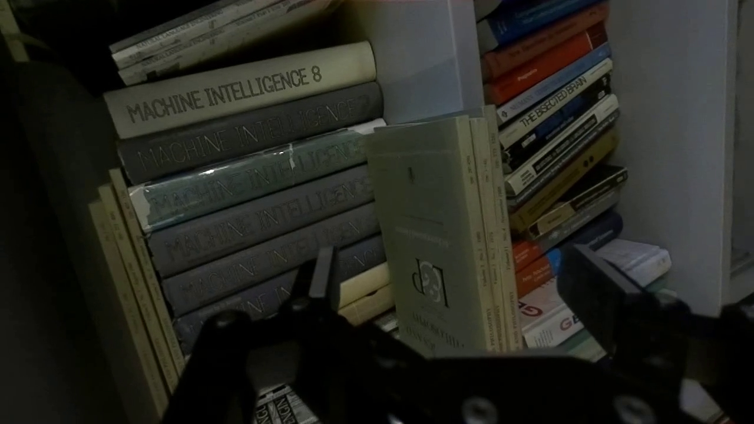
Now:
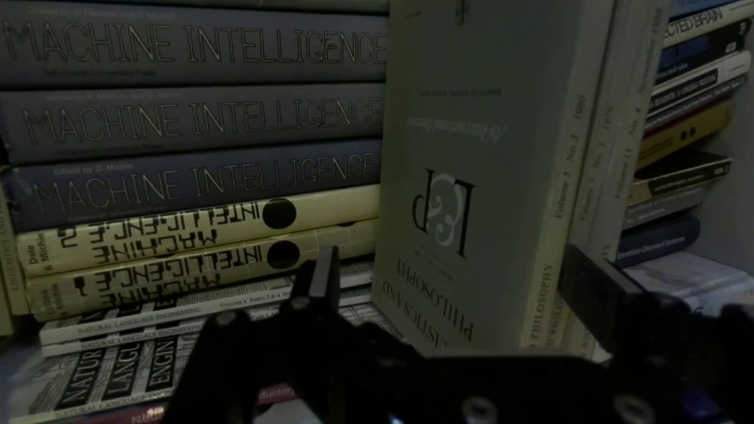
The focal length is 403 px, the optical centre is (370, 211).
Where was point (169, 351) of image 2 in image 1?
[285, 405]
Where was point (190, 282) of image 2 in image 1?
hidden
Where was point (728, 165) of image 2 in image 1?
[626, 173]
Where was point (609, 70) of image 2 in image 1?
[484, 218]
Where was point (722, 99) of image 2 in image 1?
[605, 130]
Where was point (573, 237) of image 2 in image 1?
[494, 292]
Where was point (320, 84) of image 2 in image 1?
[336, 215]
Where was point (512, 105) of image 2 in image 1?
[448, 231]
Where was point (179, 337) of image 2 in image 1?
[287, 395]
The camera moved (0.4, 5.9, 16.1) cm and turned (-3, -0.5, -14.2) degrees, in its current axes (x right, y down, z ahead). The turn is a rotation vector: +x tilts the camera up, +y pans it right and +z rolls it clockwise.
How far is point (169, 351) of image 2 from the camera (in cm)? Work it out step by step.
In image 1: (285, 405)
Lens distortion: small
Without the rotation = (285, 405) rotated by (3, 0.5, 14.2) degrees = (249, 354)
Parallax in x = 249 - 169 = 80 px
Pixels from centre = 249 - 370 = -121 px
Depth = (focal length * move right - pixels from centre * move ahead) / parallax = (403 * 0.4 - (-121) * 16.1) / 80 = (161.2 - (-1948.1)) / 80 = 2109.3 / 80 = 26.4 cm
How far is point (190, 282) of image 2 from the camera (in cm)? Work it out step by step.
In image 1: hidden, so can't triangulate
Depth by eye: about 27.3 cm
